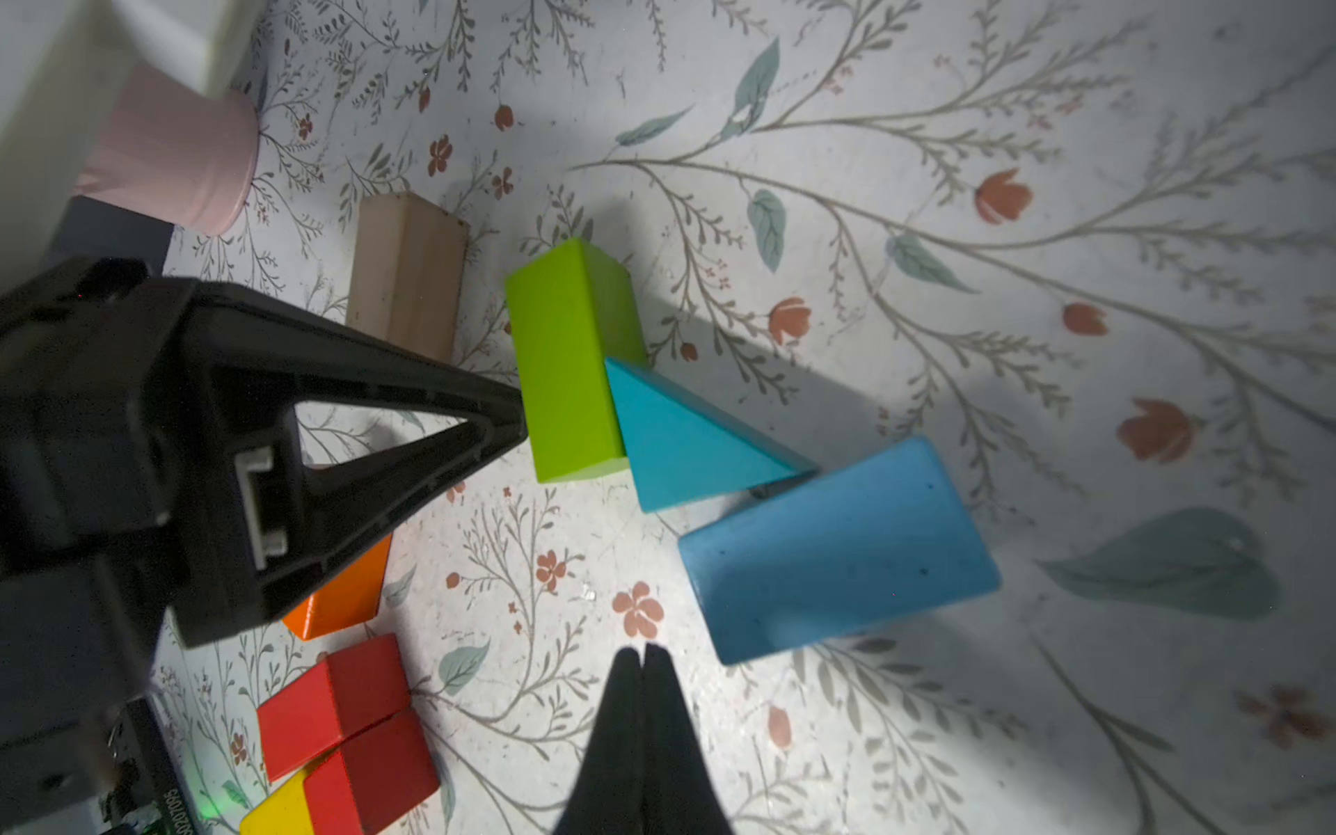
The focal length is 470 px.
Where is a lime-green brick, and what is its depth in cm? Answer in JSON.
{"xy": [568, 297], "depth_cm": 13.1}
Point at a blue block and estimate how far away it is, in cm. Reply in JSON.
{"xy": [865, 549], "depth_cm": 9.2}
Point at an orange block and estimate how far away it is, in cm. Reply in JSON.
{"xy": [345, 604], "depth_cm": 19.4}
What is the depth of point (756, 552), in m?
0.102
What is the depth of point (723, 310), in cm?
14.1
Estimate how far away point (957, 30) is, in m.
0.117
